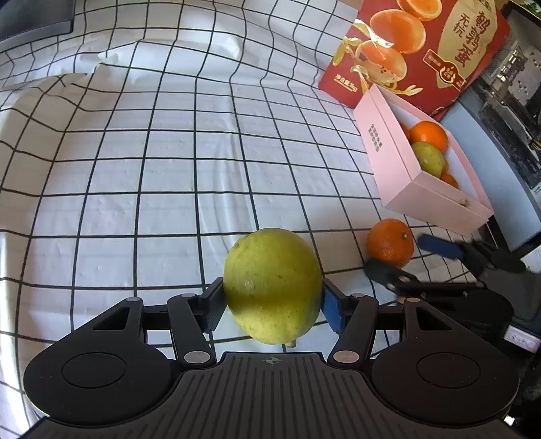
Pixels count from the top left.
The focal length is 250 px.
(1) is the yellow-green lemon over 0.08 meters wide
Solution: nope
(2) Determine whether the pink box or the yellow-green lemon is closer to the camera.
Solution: the yellow-green lemon
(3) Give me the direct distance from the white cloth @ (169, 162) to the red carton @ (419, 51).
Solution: 0.384 meters
